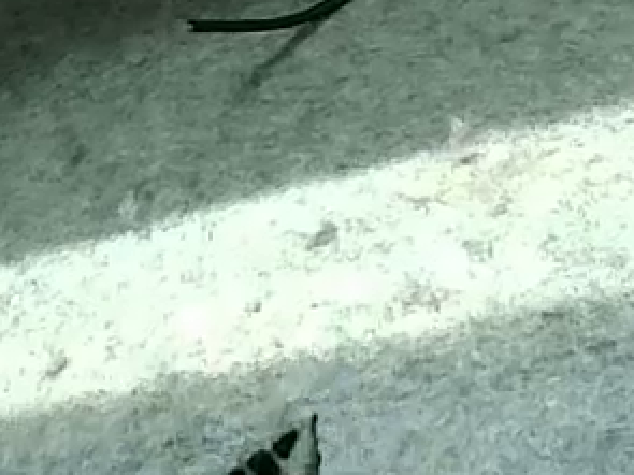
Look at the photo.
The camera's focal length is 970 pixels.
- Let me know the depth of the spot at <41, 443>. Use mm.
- Depth: 273mm.
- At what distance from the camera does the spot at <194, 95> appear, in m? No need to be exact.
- It's about 0.35m away.
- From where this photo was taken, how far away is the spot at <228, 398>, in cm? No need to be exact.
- Around 27cm.
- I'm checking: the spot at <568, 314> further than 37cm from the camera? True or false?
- false
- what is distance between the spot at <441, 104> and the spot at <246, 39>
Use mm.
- Close to 88mm.
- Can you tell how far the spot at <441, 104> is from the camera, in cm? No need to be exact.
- It's 32cm away.
